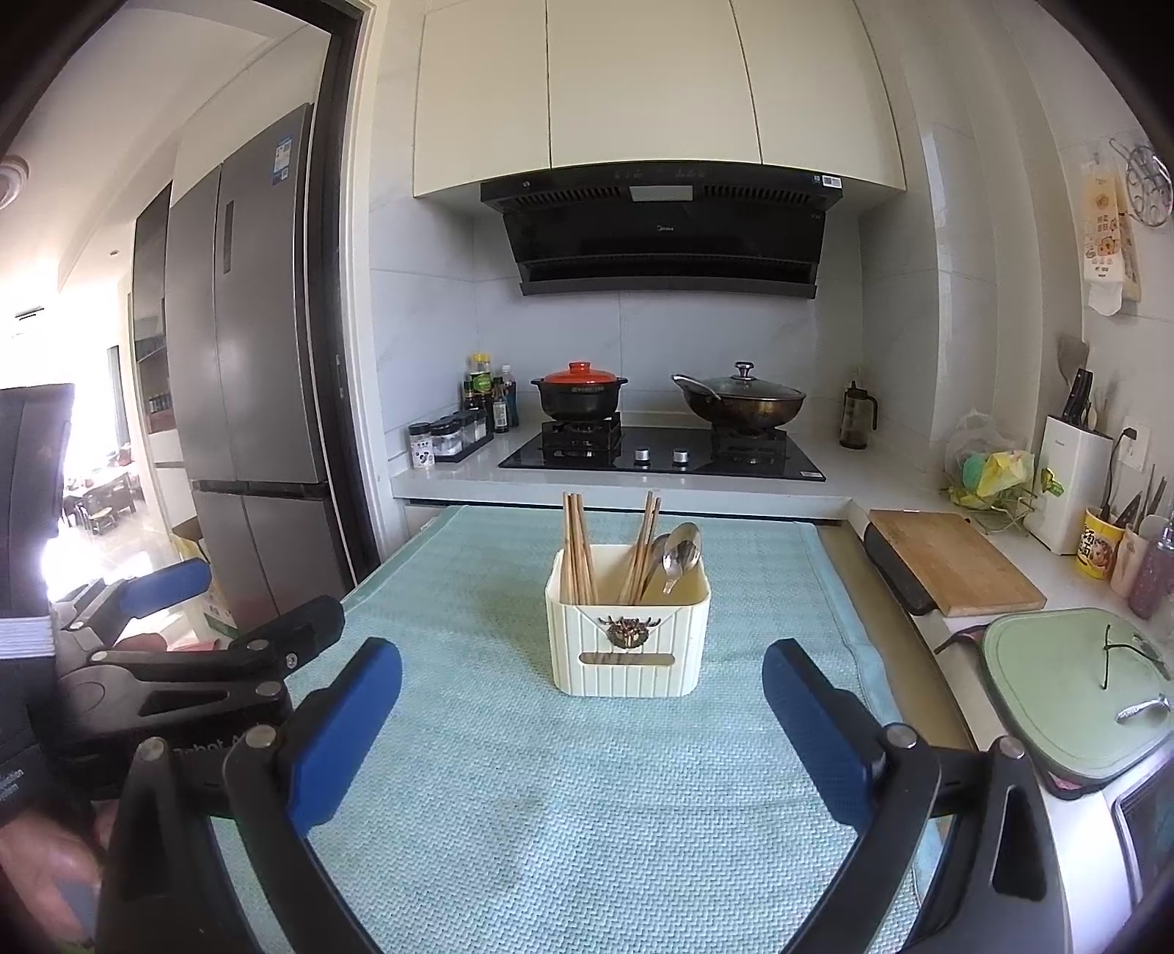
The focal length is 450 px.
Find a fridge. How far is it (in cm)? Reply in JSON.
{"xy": [234, 286], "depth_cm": 85.2}
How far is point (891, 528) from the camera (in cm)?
61.2
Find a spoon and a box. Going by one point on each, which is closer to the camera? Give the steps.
Spoon: at (682, 548), depth ≈ 48.1 cm
Box: at (613, 650), depth ≈ 42.9 cm
Comparison: 42.9 < 48.1
Closer: box
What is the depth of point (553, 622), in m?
0.43
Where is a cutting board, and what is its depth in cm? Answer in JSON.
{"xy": [960, 568], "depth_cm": 47.2}
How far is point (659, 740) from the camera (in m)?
0.40
